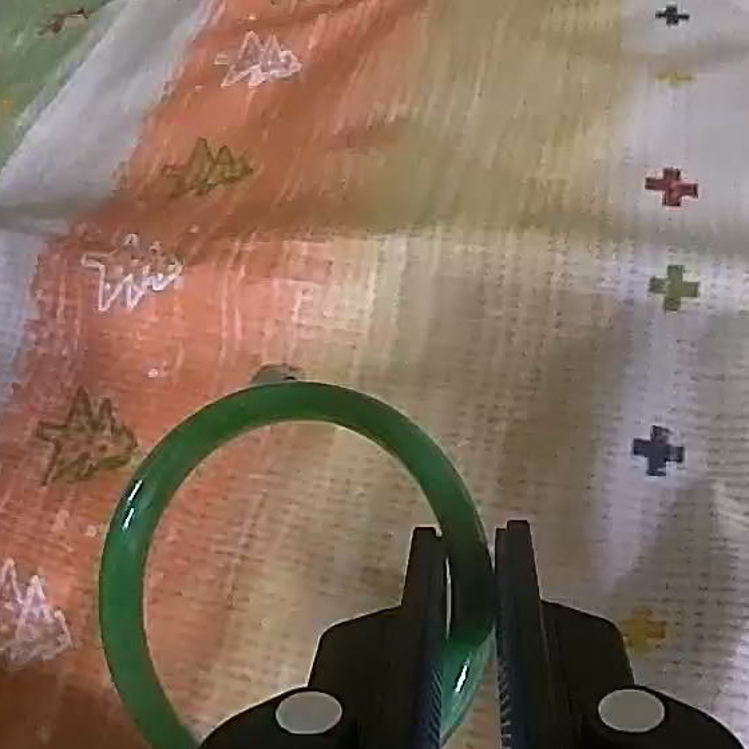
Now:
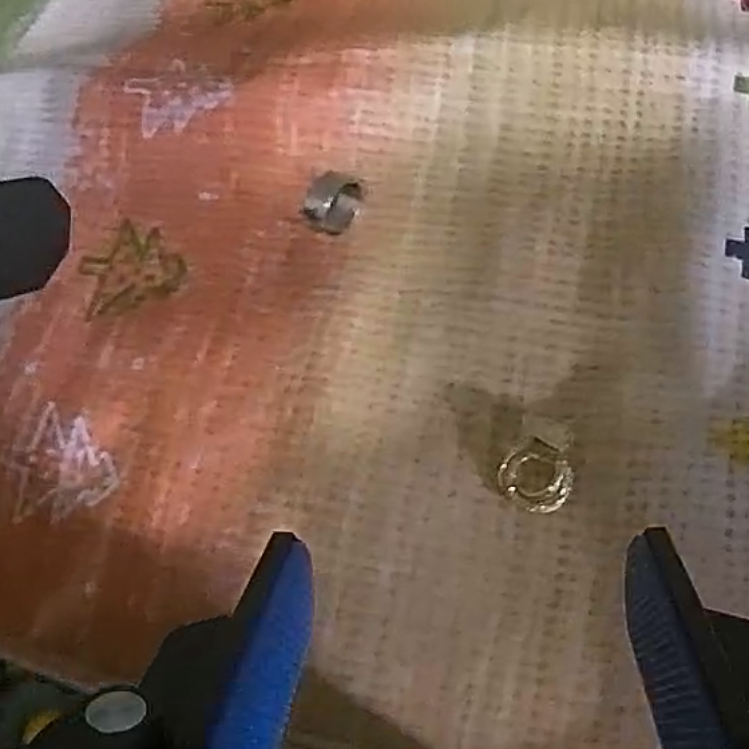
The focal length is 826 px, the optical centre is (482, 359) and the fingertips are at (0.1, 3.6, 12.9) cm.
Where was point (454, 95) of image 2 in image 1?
[386, 291]
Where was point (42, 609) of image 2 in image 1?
out of view
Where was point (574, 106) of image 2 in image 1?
[499, 304]
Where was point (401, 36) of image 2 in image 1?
[340, 229]
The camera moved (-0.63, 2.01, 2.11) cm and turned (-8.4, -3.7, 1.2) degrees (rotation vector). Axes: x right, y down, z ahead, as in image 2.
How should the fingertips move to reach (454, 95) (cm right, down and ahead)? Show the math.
Match in image 1: (386, 291)
Lens distortion: too large to triangulate
Depth by eye ≈ 25.1 cm
Right of the camera ≈ -0.9 cm
Down from the camera ≈ -8.3 cm
From the fingertips = (right, down, depth) − fingertips = (-0.9, -8.3, 25.1) − (0.1, 3.6, 12.9) = (-1.0, -11.9, 12.2) cm
Would the fingertips close on that exact spot? no
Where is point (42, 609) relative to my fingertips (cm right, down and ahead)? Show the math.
Match in image 1: out of view, so can't triangulate
Depth by eye ≈ 20.6 cm
Right of the camera ≈ -12.7 cm
Down from the camera ≈ 7.2 cm
From the fingertips = (right, down, depth) − fingertips = (-12.7, 7.2, 20.6) − (0.1, 3.6, 12.9) = (-12.8, 3.6, 7.7) cm
Would the fingertips close on that exact spot? no
